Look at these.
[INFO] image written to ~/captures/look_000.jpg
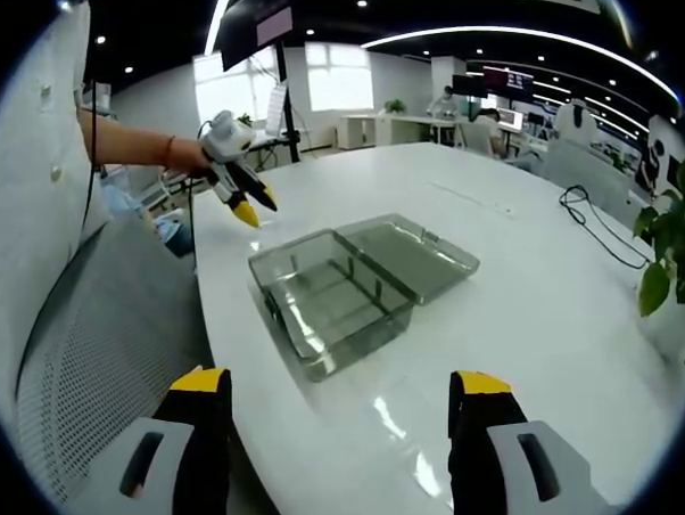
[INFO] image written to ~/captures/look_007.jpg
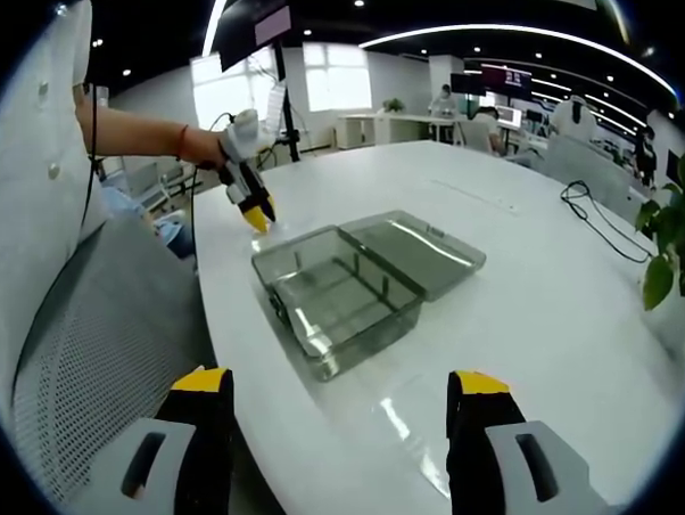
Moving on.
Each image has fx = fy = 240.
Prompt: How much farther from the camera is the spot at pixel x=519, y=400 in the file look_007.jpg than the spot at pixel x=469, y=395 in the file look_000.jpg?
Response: 2.4 inches.

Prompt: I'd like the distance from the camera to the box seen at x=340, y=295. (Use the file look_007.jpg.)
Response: 10.7 inches.

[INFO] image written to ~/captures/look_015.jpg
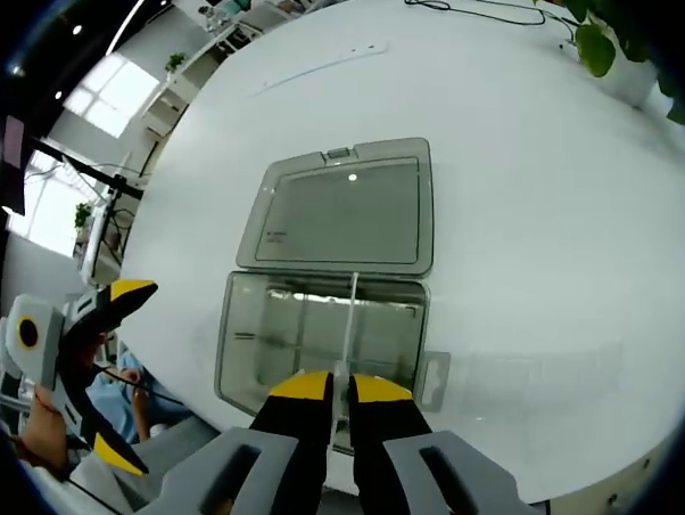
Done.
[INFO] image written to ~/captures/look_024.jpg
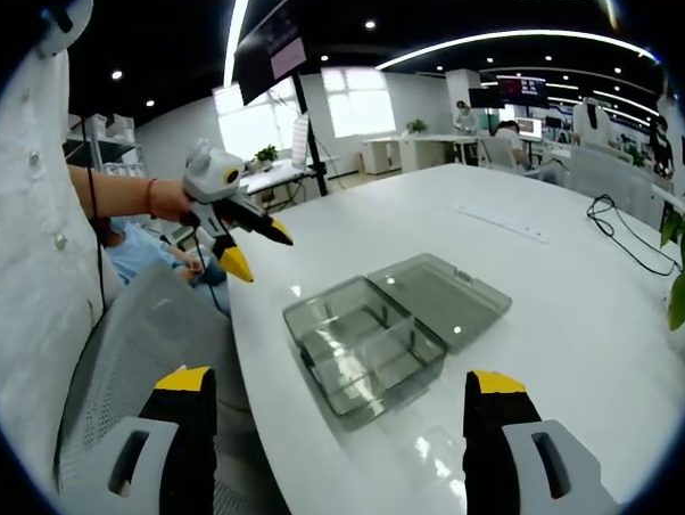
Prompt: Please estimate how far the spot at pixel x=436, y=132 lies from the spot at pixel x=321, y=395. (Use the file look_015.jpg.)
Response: 9.5 inches.

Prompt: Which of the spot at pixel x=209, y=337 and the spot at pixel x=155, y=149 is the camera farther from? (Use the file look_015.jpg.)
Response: The spot at pixel x=155, y=149.

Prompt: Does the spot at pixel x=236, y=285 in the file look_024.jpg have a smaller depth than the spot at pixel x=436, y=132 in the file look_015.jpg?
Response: No.

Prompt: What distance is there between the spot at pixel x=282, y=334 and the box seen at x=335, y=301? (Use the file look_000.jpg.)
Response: 2.8 inches.

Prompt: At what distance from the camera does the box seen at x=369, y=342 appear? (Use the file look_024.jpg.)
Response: 8.5 inches.

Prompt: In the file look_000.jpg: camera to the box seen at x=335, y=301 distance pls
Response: 10.7 inches.

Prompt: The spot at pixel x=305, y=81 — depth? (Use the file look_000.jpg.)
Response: 159.8 inches.

